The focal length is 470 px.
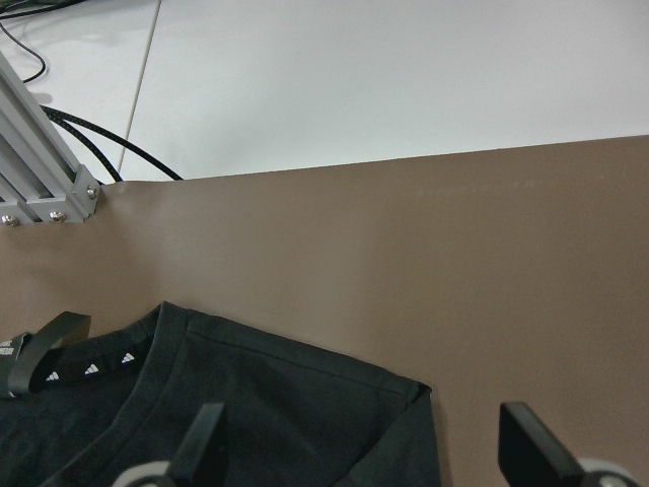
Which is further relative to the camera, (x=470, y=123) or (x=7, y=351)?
(x=470, y=123)

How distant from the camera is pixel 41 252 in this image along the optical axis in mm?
315

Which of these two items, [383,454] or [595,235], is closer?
[383,454]

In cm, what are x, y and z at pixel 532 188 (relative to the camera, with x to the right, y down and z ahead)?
(13.6, -3.5, 30.8)

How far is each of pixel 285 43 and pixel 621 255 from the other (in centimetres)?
42.6

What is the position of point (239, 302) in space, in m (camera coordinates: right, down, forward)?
(-0.053, 0.037, 0.288)

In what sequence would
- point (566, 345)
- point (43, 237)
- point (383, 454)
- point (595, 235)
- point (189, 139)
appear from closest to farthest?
point (383, 454), point (566, 345), point (595, 235), point (43, 237), point (189, 139)

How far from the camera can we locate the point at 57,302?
0.975ft

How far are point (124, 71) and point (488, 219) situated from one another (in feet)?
1.512

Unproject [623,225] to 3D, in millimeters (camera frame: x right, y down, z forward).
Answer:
(182, -10, 287)

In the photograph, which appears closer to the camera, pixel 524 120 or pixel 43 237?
pixel 43 237

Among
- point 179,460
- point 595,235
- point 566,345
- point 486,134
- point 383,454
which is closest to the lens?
point 179,460

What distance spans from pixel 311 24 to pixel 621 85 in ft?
1.122

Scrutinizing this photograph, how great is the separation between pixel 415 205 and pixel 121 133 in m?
0.337

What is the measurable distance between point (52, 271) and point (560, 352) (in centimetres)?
31.4

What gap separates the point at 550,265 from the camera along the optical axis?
28.0cm

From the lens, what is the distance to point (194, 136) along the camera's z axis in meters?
0.475

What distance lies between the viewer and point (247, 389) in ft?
0.826

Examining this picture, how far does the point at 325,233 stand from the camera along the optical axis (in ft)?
1.008

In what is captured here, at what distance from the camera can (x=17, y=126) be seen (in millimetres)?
260

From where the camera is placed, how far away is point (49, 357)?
259 millimetres

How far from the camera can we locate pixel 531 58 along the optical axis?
485 millimetres

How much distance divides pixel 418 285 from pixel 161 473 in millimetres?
204
